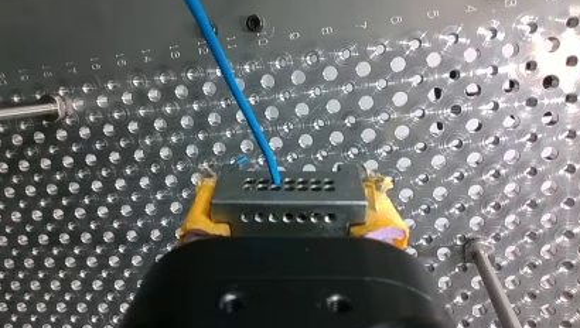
range the connector located at column 286, row 204 to the spot at pixel column 500, row 125	18.6 centimeters
depth excess of the tabletop located at column 447, row 99 over the connector located at column 286, row 204	13.7 centimeters
shallower of the spot at pixel column 55, row 202 and the spot at pixel column 296, row 180	the spot at pixel column 296, row 180
the spot at pixel column 500, row 125 camera depth	25.0 centimeters
the spot at pixel column 490, row 53 depth	24.2 centimeters
